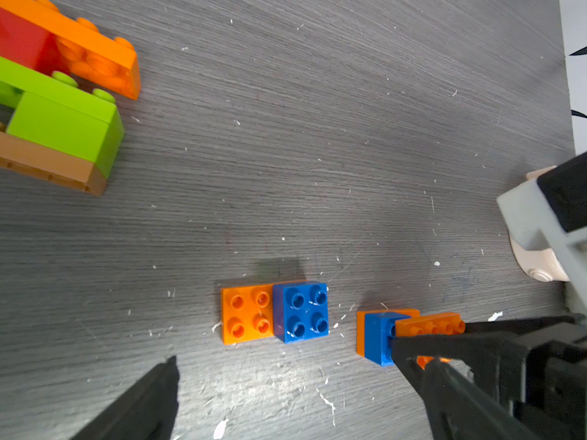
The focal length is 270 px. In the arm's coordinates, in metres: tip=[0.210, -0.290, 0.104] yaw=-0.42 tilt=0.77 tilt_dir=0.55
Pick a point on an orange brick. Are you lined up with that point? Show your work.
Orange brick: at (246, 302)
Going straight down, the gripper lands at: (235, 334)
Error right in the picture ~ 0.007 m
Error up in the picture ~ 0.017 m
Picture right, in the arm's axes = (cos(yaw), sin(yaw)) = (cos(-0.42), sin(-0.42)) = (0.913, -0.408)
Picture up, in the arm's axes = (-sin(yaw), cos(yaw)) = (0.408, 0.913)
Move = error right * picture right + error up * picture up = 0.007 * (0.913, -0.408) + 0.017 * (0.408, 0.913) = (0.013, 0.013) m
New position = tip + move = (0.210, -0.290) + (0.013, 0.013) = (0.223, -0.277) m
Distance to move = sqrt(0.013**2 + 0.013**2) = 0.018 m
Lined up (within 0.02 m)? 0.018 < 0.02, so yes
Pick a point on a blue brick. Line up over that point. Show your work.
Blue brick: at (301, 315)
Going straight down, the gripper lands at: (235, 334)
Error right in the picture ~ 0.036 m
Error up in the picture ~ 0.010 m
Picture right, in the arm's axes = (cos(yaw), sin(yaw)) = (cos(-0.42), sin(-0.42)) = (0.913, -0.408)
Picture up, in the arm's axes = (-sin(yaw), cos(yaw)) = (0.408, 0.913)
Move = error right * picture right + error up * picture up = 0.036 * (0.913, -0.408) + 0.010 * (0.408, 0.913) = (0.037, -0.006) m
New position = tip + move = (0.210, -0.290) + (0.037, -0.006) = (0.247, -0.296) m
Distance to move = sqrt(0.037**2 + (-0.006)**2) = 0.037 m
Lined up to begin with (within 0.02 m)? 0.037 >= 0.02, so no
